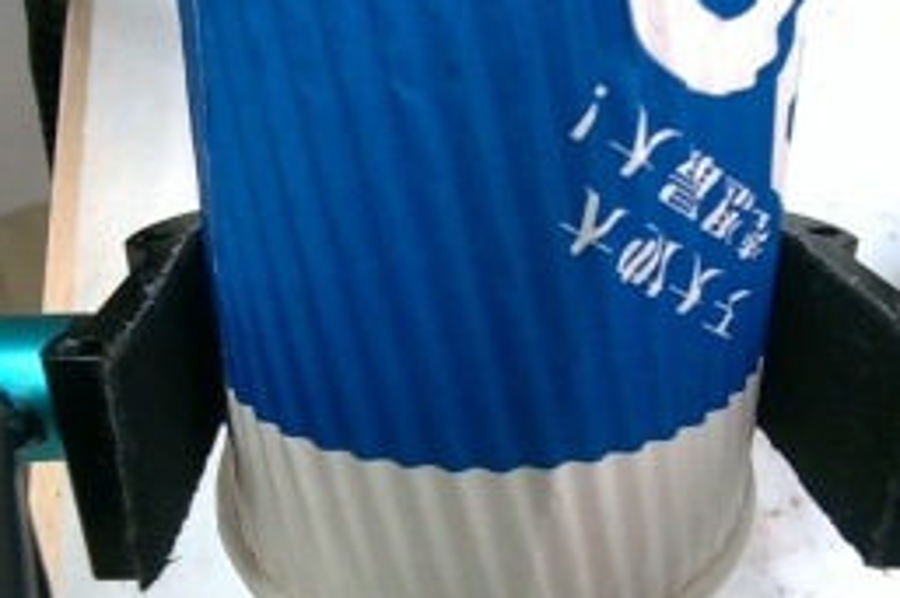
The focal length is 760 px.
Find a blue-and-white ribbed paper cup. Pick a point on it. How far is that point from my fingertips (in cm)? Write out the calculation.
Where the fingertips would meet: at (480, 343), depth ≈ 11.2 cm
Blue-and-white ribbed paper cup: at (495, 54), depth ≈ 6.2 cm
Forward = object depth − fingertip depth = 6.2 − 11.2 = -5.0 cm
Right of the fingertips ≈ -0.3 cm
Down from the fingertips ≈ -2.7 cm
Total distance = √(forward² + right² + down²) = √((-5.0)² + (-0.3)² + (-2.7)²) = 5.7 cm
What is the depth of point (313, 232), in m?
0.071
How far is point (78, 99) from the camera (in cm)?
29.7
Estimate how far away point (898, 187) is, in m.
0.273
